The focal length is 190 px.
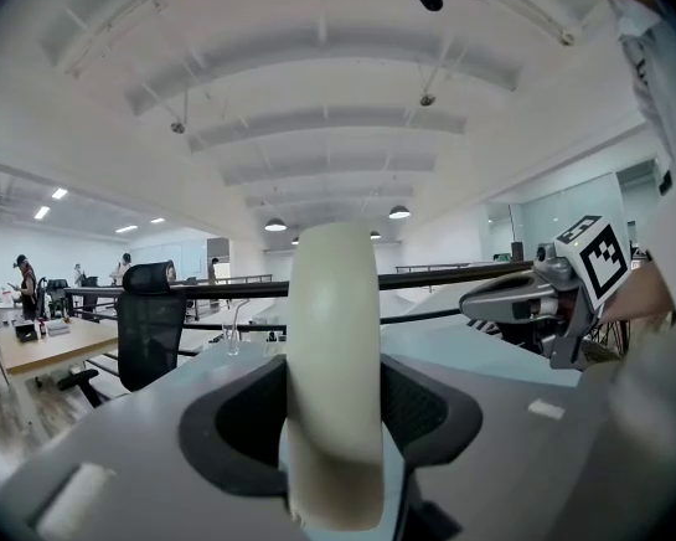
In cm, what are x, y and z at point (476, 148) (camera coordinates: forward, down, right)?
(284.6, -242.0, 282.0)

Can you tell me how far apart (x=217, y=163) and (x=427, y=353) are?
5215mm

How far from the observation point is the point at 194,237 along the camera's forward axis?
16.019ft

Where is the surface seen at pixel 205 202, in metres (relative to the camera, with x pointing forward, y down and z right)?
(3.747, -1.614, -3.190)

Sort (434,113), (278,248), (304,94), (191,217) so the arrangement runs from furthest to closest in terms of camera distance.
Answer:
(278,248), (191,217), (434,113), (304,94)

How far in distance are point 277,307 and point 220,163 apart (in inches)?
212.47

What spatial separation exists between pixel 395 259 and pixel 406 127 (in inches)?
199.63

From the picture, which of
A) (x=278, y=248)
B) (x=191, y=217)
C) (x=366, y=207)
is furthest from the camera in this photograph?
(x=278, y=248)

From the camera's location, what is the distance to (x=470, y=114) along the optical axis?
8.212 feet

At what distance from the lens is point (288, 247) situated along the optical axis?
7.380 metres

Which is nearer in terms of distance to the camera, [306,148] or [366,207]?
[306,148]

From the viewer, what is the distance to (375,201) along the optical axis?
585.5 centimetres

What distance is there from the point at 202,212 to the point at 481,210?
6.426 m

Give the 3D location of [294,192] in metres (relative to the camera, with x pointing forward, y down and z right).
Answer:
(5.302, -2.353, -1.309)

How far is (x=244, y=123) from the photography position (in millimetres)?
2633

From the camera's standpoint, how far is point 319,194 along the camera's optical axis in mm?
5485

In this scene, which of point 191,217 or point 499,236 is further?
point 499,236

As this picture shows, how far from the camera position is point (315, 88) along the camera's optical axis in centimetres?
212.2

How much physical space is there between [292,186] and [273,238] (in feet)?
9.560

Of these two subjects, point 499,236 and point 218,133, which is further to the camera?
point 499,236

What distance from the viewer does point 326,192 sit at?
540.5 cm

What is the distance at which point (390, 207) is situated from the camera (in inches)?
249.15

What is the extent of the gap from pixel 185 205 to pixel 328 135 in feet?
10.944
